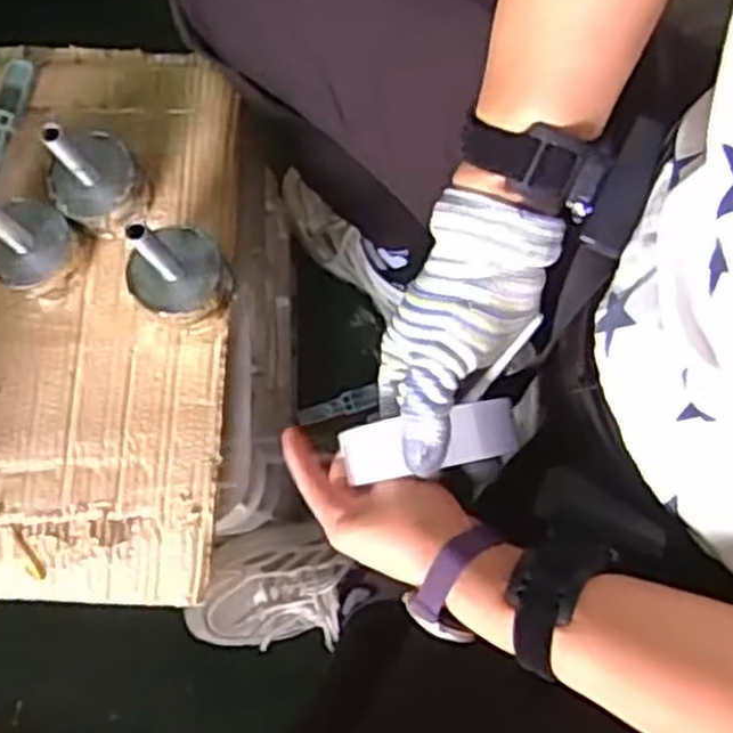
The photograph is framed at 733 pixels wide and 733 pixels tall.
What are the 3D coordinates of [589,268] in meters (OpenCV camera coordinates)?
(0.125, -0.055, 0.497)

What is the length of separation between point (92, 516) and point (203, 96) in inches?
12.58

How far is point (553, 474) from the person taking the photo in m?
0.495

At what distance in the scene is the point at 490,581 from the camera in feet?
1.513

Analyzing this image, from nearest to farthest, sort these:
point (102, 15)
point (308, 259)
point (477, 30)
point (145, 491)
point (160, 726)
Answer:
point (477, 30), point (145, 491), point (160, 726), point (308, 259), point (102, 15)

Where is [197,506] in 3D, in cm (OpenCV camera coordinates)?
(-11.2, 9.3, 59.4)

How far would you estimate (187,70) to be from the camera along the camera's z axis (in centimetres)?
67.8

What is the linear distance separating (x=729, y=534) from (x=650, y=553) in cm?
4.1

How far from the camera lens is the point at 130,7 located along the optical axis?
1622mm

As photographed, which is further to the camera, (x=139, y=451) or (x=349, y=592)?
(x=349, y=592)

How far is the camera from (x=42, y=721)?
2.819 ft

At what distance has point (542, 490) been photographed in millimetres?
491

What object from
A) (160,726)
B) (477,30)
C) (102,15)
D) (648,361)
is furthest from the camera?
(102,15)

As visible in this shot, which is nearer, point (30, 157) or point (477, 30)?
point (477, 30)

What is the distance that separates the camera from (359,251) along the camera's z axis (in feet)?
2.794

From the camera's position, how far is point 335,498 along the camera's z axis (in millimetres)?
528

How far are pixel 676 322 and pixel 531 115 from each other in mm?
126

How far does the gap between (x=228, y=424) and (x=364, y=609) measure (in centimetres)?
19.7

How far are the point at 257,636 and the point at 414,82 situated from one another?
1.631ft

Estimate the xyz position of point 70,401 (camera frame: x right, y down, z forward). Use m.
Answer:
(-0.205, 0.025, 0.621)

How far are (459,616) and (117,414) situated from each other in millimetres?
281

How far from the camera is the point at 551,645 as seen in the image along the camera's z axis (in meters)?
0.441

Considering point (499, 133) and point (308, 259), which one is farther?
point (308, 259)
